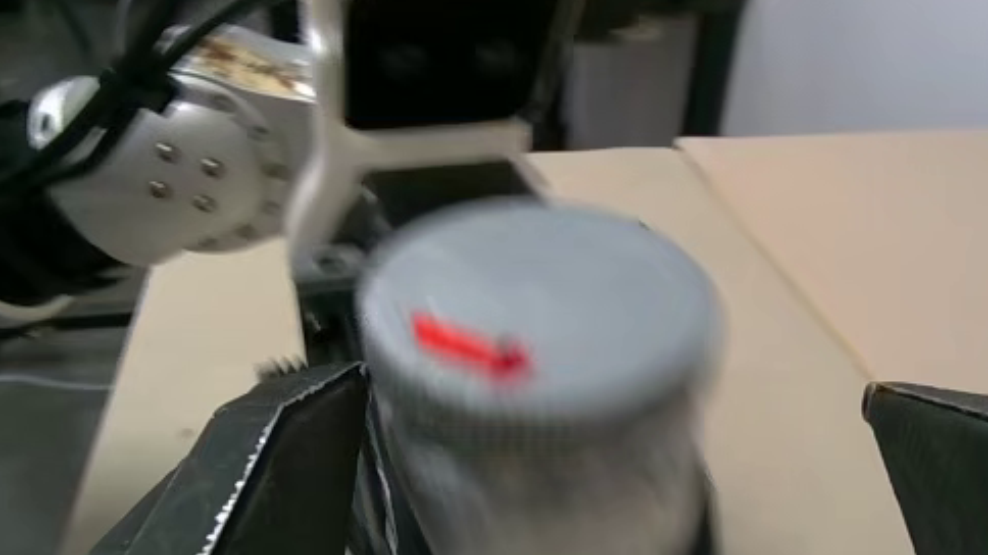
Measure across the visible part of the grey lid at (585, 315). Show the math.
Actual span ≈ 4.5 cm
Opposite edges: (360, 315), (717, 315)
Span in pixels = 717 - 360 = 357 px
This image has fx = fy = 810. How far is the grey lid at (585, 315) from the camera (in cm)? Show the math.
Distance from the camera = focal length * actual span / span in pixels = 810 * 4.5 / 357 = 10.2 cm
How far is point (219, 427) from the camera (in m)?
0.07
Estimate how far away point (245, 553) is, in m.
0.06
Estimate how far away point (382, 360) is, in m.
0.10
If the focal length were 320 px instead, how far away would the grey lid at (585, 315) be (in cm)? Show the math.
Distance from the camera = focal length * actual span / span in pixels = 320 * 4.5 / 357 = 4.0 cm
